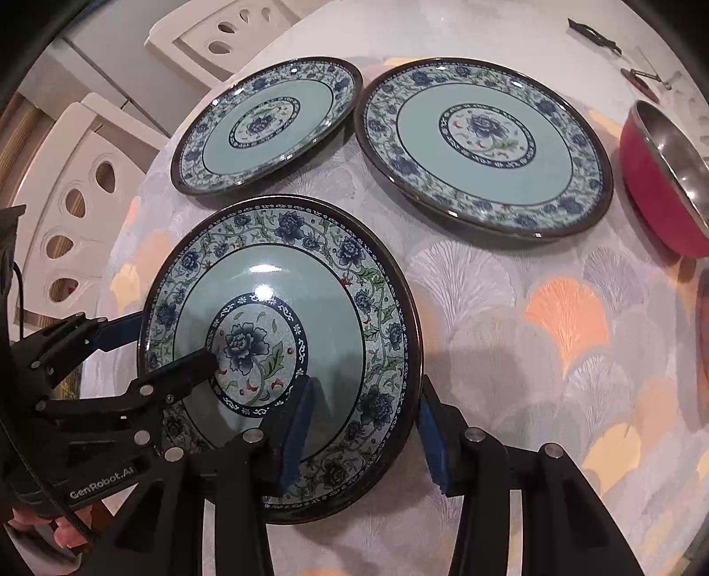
Can you see whether the spot at column 531, row 308 or the spot at column 381, row 157 is farther from the camera? Answer in a sentence.
Answer: The more distant is the spot at column 381, row 157.
Please tell me the depth of the spot at column 355, row 235 as seen from the camera. A rough figure will do. Tell me briefly.
Answer: Approximately 0.12 metres.
What's the depth of the spot at column 178, row 239 in this frame? A rough figure will do. Answer in a sentence.
Answer: I'd estimate 0.16 metres.
